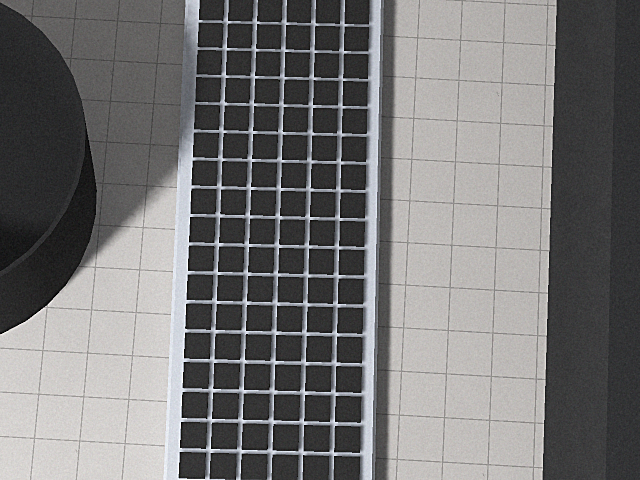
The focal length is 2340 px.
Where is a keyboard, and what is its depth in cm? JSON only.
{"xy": [276, 242], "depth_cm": 148.3}
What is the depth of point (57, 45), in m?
1.537
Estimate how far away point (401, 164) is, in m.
1.514
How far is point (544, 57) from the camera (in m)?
1.537
